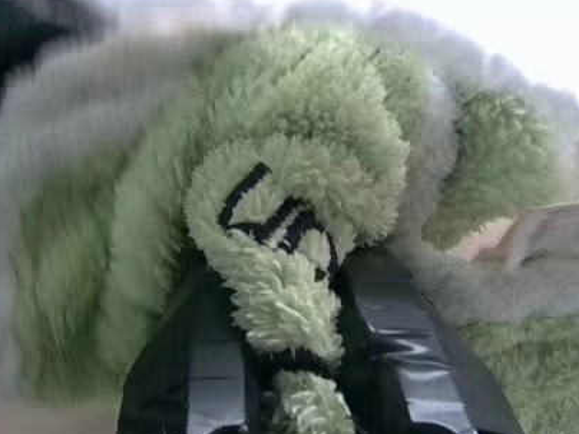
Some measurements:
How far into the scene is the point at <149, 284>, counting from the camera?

approx. 77 millimetres

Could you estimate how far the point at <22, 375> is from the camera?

approx. 83 millimetres

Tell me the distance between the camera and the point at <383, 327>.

approx. 65 millimetres

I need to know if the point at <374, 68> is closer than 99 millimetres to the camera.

yes

